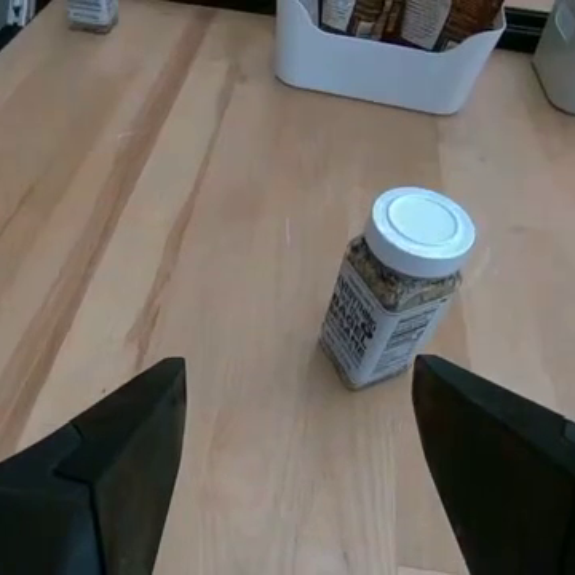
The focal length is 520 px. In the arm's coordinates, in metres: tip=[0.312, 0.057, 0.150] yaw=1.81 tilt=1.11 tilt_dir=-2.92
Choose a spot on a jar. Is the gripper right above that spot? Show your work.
Jar: at (400, 278)
Where the gripper would land: below the picture
Gap right in the picture ≈ 0.058 m
Gap up in the picture ≈ 0.096 m
Picture right, in the arm's axes = (cos(yaw), sin(yaw)) = (cos(1.81), sin(1.81)) = (-0.237, 0.972)
Picture up, in the arm's axes = (-sin(yaw), cos(yaw)) = (-0.972, -0.237)
Move = gap right × picture right + gap up × picture up = 0.058 × (-0.237, 0.972) + 0.096 × (-0.972, -0.237) = (-0.107, 0.034) m
New position = tip + move = (0.312, 0.057) + (-0.107, 0.034) = (0.205, 0.091) m
Length of the move = √((-0.107)² + 0.034²) = 0.112 m
Lined up (within 0.02 m)? 0.112 ≥ 0.02, so no
